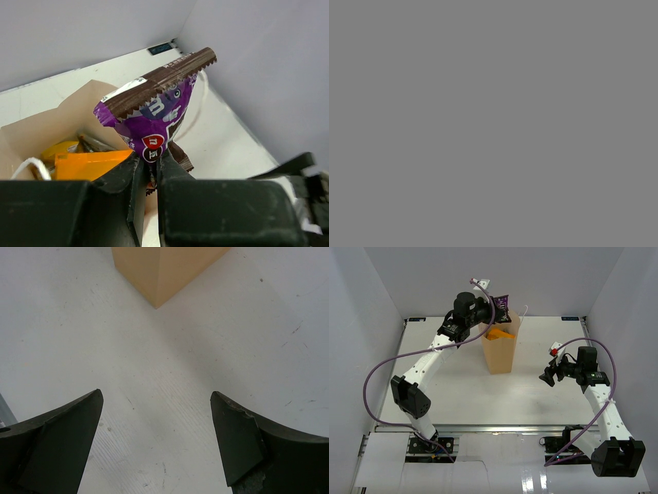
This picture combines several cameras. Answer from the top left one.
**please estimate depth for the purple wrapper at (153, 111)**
3.7 inches.

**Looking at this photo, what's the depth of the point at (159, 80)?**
3.4 inches from the camera.

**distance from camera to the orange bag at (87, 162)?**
About 11.7 inches from the camera.

